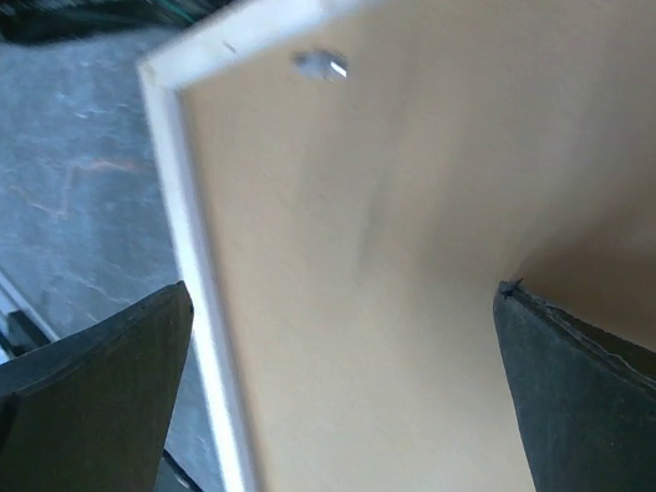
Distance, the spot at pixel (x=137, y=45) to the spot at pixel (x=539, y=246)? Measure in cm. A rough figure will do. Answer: Best guess: 22 centimetres.
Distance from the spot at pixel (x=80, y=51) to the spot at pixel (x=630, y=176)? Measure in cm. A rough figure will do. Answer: Looks like 30 centimetres.
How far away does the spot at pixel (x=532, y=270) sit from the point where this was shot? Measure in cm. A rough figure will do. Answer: It's about 15 centimetres away.
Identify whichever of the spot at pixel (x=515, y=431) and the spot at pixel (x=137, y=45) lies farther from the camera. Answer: The spot at pixel (x=137, y=45), it's more distant.
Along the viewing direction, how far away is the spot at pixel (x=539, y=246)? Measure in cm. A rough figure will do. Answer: About 15 centimetres from the camera.
